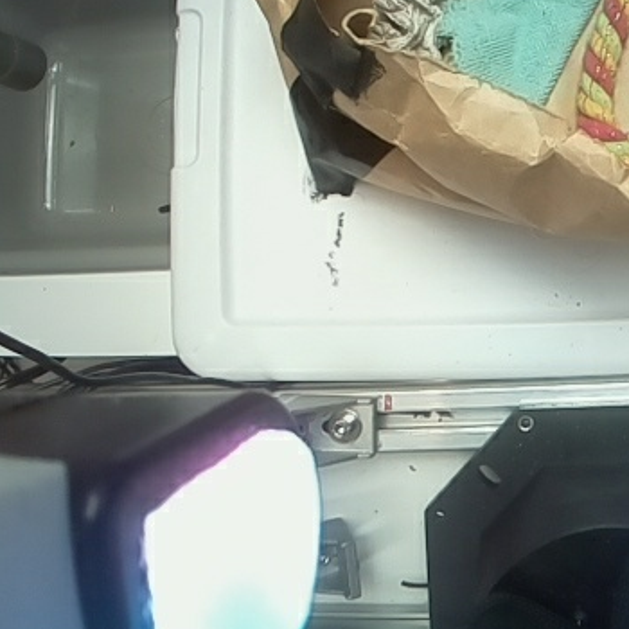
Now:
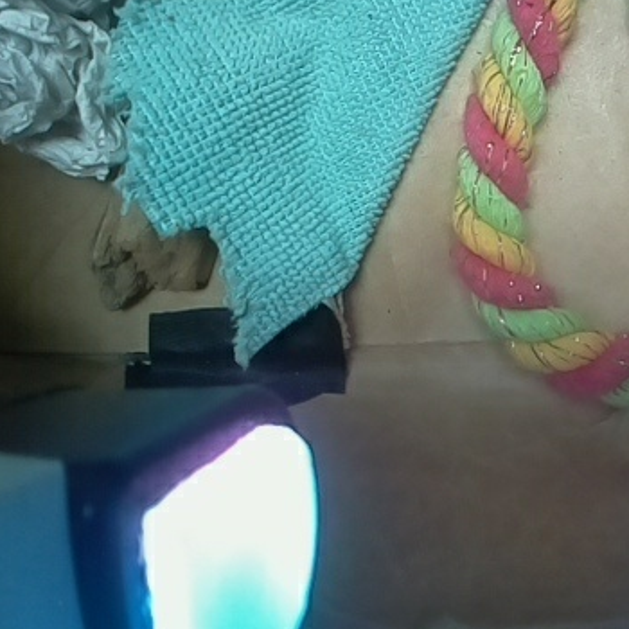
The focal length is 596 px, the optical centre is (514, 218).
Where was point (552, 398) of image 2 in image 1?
hidden
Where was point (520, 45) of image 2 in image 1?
[610, 25]
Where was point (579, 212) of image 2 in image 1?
out of view
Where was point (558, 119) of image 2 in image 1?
[627, 61]
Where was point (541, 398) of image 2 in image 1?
hidden
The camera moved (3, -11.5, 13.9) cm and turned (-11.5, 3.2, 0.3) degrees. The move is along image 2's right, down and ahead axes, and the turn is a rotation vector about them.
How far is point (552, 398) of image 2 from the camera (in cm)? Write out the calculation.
Same point in image 1: hidden, so can't triangulate
Depth by eye ≈ 14.7 cm
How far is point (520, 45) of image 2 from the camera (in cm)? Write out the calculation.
Same point in image 1: (610, 25)
Lens distortion: small
With the camera's turn undone = (610, 25) rotated by (11.5, -3.2, -0.3) degrees = (582, -117)
Parallax in y = -117 − 45 = -162 px
Pixels from centre = -117 − 218 = -335 px
Depth = (focal length × move down − pixels from centre × move ahead) ÷ parallax = (596 × (-11.5) − (-335) × 13.9) ÷ (-162) = (-6854 − (-4656.5)) ÷ (-162) = -2197.5 ÷ (-162) = 13.6 cm
